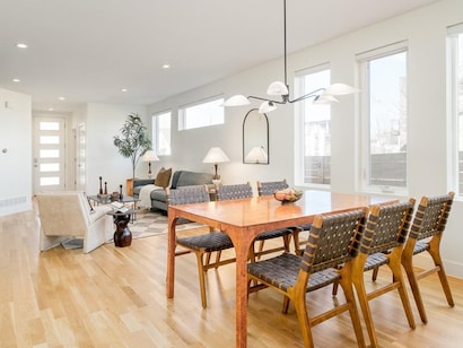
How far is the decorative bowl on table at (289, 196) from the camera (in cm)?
264.1
